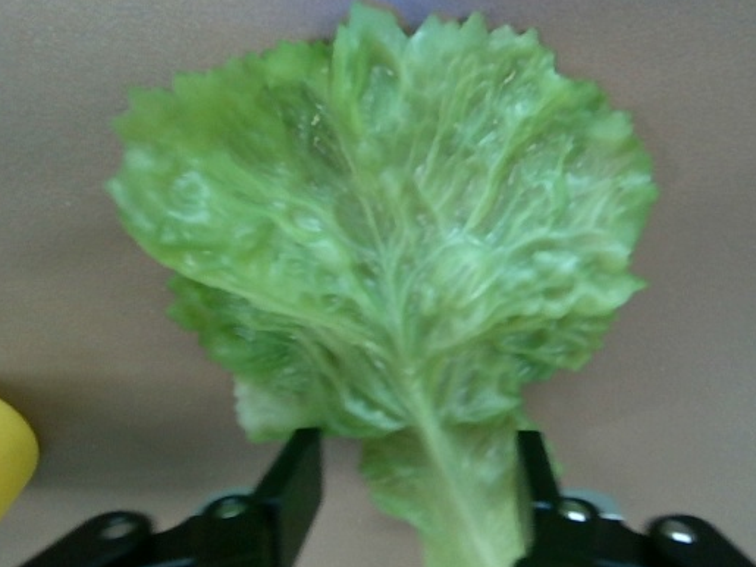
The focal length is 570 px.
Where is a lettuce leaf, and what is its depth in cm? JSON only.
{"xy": [383, 251], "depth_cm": 12.0}
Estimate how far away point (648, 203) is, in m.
0.125
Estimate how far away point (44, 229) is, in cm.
13.7
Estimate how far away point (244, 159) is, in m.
0.114
